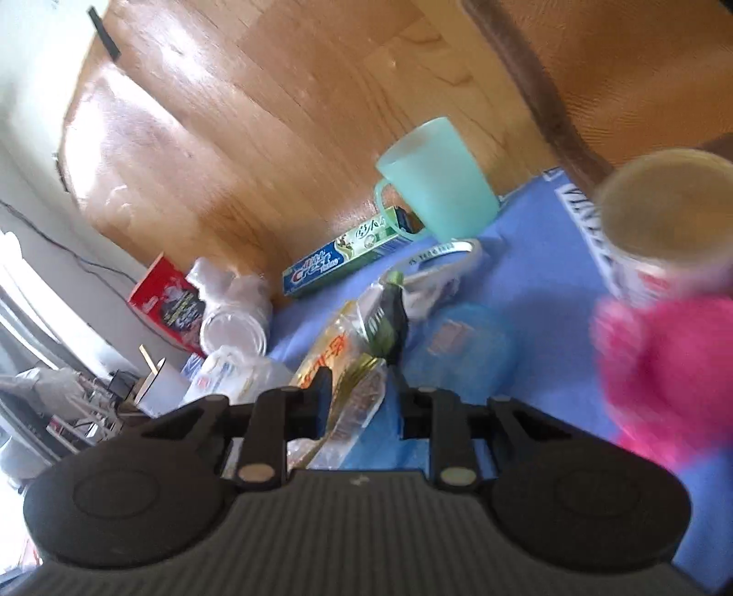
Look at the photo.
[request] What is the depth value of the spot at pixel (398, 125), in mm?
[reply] 317 millimeters
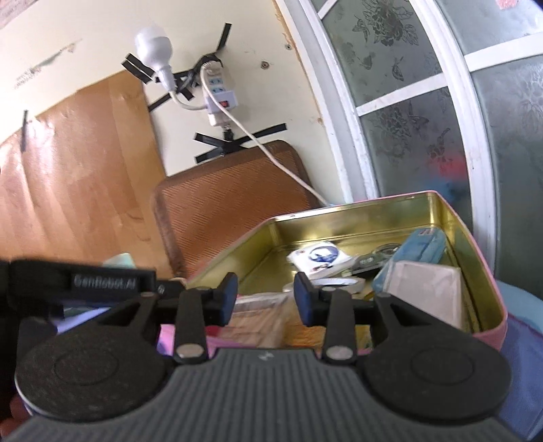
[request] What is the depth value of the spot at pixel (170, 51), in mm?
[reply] 437 millimeters
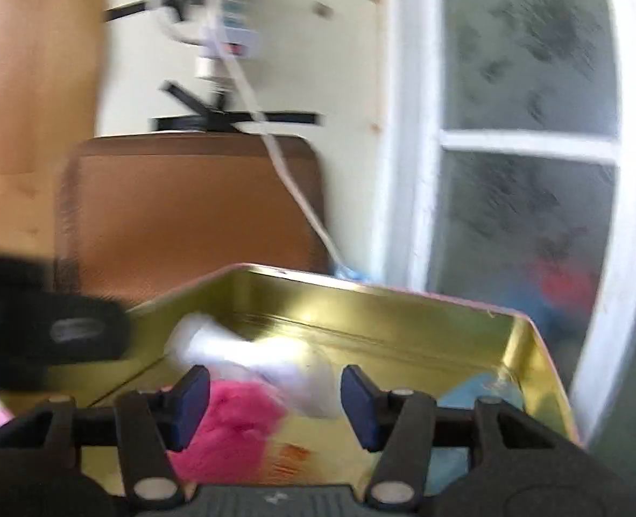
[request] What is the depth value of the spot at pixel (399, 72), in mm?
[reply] 553 millimeters
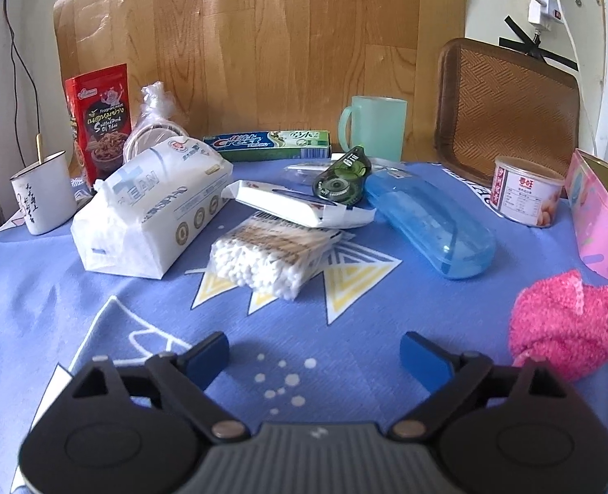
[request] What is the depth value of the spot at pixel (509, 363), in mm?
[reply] 130 millimeters
